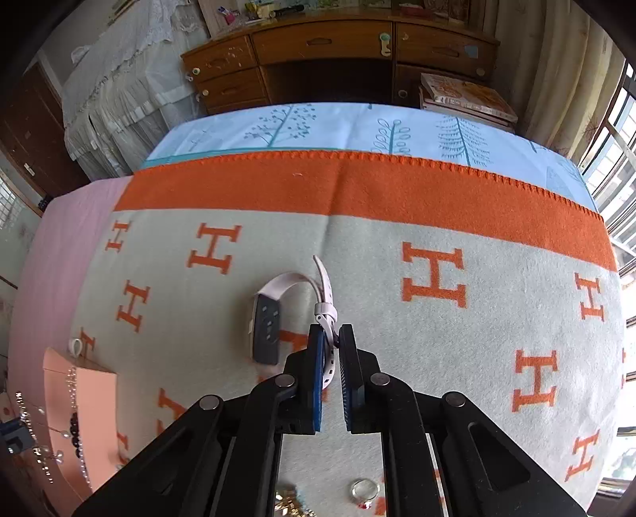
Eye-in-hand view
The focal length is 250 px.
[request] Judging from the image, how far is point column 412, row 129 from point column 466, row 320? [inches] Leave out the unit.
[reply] 8.0
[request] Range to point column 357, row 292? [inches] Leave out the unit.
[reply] 6.2
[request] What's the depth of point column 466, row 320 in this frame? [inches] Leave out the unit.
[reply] 5.5
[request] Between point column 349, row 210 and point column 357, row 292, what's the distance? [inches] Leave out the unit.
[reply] 2.6
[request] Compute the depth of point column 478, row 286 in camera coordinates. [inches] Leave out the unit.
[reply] 5.8
